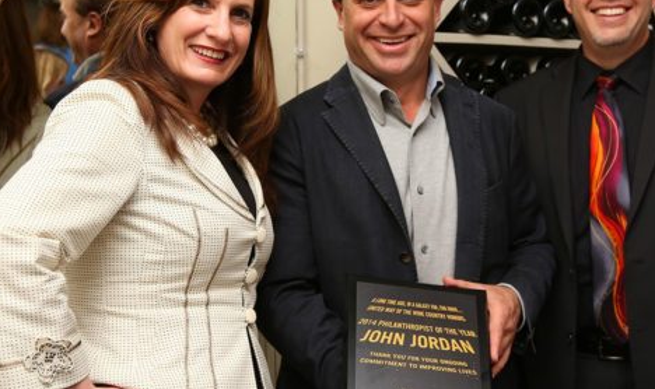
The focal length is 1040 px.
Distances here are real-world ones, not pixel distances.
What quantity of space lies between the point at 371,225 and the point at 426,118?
0.29 metres

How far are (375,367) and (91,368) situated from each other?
1.64 feet

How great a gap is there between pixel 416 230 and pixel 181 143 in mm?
611

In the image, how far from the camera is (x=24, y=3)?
2407mm

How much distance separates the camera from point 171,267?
1679 millimetres

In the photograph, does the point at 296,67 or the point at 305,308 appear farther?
the point at 296,67

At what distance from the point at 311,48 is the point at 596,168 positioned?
0.87 m

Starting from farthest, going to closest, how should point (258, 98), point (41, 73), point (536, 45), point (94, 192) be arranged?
point (536, 45) → point (41, 73) → point (258, 98) → point (94, 192)

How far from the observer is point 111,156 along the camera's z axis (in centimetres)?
159

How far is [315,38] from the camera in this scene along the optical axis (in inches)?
111

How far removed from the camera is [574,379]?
232 cm

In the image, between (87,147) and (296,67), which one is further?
(296,67)

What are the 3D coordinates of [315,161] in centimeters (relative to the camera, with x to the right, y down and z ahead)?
(-2, -7, 214)

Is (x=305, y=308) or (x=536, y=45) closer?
(x=305, y=308)

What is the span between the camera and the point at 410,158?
2.18m

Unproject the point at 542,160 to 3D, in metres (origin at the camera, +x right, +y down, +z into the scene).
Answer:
(0.50, -0.08, 2.41)

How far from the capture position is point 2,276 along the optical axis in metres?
1.49

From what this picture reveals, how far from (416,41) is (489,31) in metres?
0.85

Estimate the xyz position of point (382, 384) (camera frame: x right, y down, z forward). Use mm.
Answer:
(98, 336, 1833)

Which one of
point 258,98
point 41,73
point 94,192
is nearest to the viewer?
point 94,192

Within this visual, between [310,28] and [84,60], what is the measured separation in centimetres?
63

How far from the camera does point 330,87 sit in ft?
7.30

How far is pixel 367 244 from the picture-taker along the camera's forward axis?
6.87 feet
